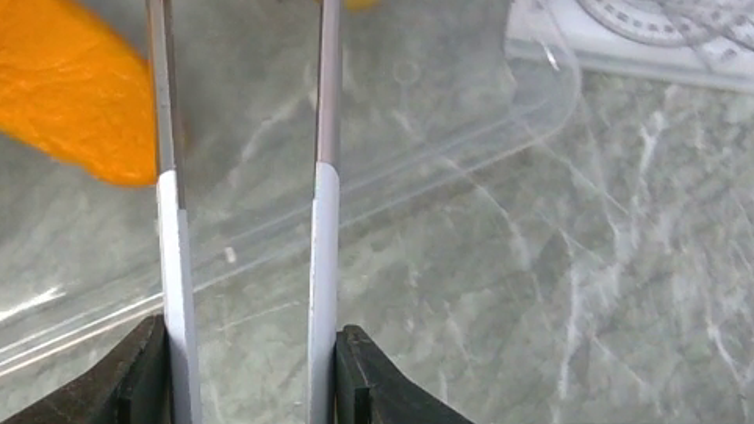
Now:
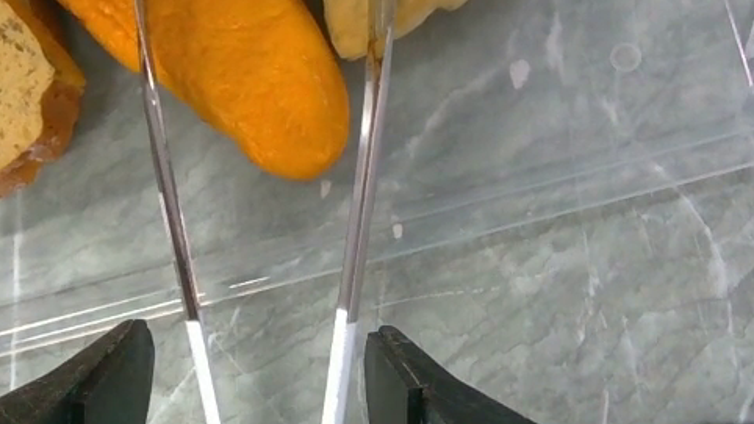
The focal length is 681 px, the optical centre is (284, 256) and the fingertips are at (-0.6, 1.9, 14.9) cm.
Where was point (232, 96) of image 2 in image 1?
[68, 124]
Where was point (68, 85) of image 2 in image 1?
out of view
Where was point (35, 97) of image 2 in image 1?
out of view
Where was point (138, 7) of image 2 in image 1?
out of view
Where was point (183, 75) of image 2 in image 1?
[20, 116]
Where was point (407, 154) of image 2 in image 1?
[229, 184]
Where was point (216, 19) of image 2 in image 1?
[39, 61]
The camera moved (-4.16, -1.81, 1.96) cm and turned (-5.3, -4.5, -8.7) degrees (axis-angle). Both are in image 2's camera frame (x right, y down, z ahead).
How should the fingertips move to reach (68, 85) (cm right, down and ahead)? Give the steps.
Same point in image 1: out of view, so can't triangulate
Depth by eye ≈ 23.4 cm
Right of the camera = (x - centre x) * depth / focal length = (68 - 284) * 23.4 / 681 = -7.4 cm
Down from the camera = (y - centre y) * depth / focal length = (85 - 256) * 23.4 / 681 = -5.9 cm
From the fingertips = (right, down, depth) - fingertips = (-7.4, -5.9, 23.4) - (-0.6, 1.9, 14.9) = (-6.8, -7.8, 8.5) cm
Between the fingers? no
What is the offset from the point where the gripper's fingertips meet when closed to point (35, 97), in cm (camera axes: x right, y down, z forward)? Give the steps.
Same point in image 1: out of view, so can't triangulate
Depth by eye ≈ 22.5 cm
Right of the camera = (x - centre x) * depth / focal length = (35 - 284) * 22.5 / 681 = -8.2 cm
Down from the camera = (y - centre y) * depth / focal length = (97 - 256) * 22.5 / 681 = -5.3 cm
From the fingertips = (right, down, depth) - fingertips = (-8.2, -5.3, 22.5) - (-0.6, 1.9, 14.9) = (-7.6, -7.2, 7.6) cm
Between the fingers? no
